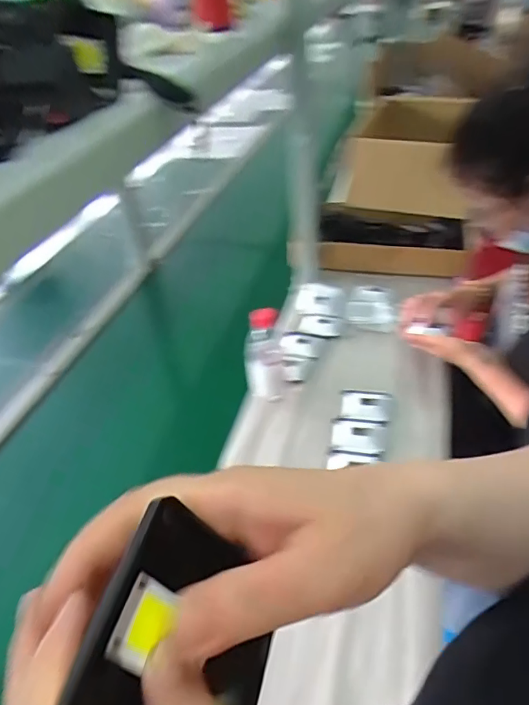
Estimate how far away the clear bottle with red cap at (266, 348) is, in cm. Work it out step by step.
Edge pixels: (260, 308), (268, 400)
Real size ≈ 15.9 cm
Size in the image = √((268 - 260)² + (400 - 308)²) = 92 px
Focal length ≈ 490 px
Distance = focal length · real size / size in the image = 490 · 15.9 / 92 = 84.7 cm
